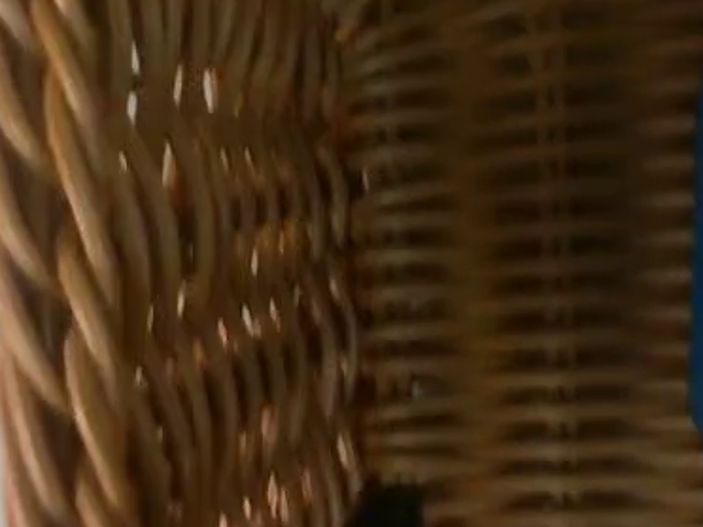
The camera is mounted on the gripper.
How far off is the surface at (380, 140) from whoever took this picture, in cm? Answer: 17.7cm
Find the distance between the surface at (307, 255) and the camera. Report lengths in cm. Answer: 17.1cm
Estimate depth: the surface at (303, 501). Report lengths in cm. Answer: 16.8cm
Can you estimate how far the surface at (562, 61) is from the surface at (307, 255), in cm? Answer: 4.8cm
